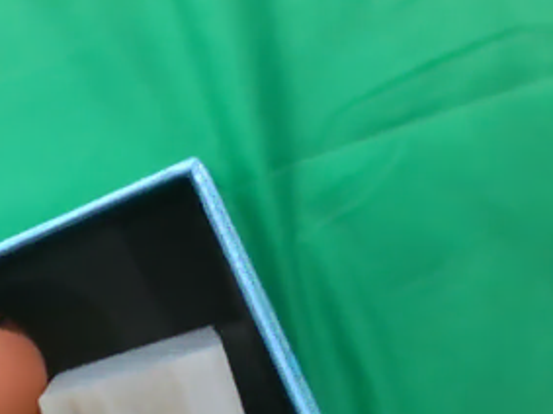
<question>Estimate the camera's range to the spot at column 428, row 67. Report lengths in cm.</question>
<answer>Roughly 34.7 centimetres.</answer>
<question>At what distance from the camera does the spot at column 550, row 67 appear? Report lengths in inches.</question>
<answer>Roughly 13.9 inches.</answer>
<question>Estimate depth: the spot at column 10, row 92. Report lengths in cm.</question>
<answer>Roughly 32.5 centimetres.</answer>
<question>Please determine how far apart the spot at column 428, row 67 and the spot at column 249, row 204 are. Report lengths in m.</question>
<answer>Roughly 0.086 metres.</answer>
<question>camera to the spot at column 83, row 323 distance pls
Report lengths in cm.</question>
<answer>Roughly 32.0 centimetres.</answer>
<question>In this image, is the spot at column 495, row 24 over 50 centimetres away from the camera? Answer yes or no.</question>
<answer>No.</answer>
